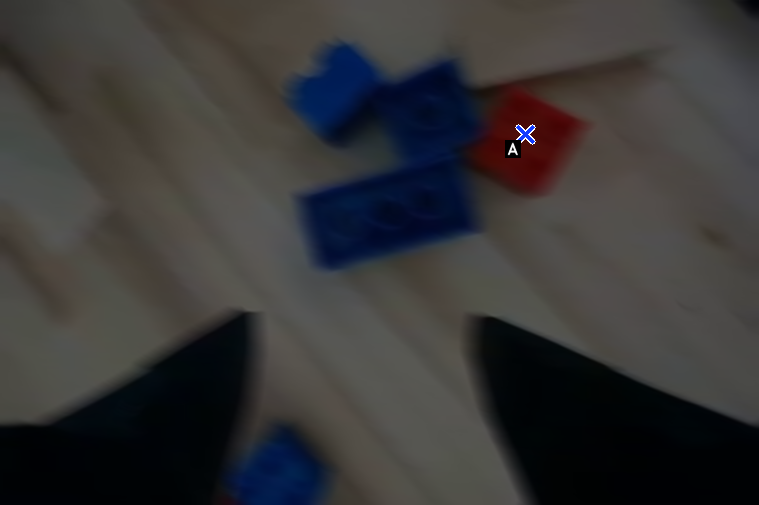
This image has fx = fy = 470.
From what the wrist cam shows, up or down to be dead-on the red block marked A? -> up
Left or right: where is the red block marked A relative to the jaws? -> right
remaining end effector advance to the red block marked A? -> around 8.2 centimetres
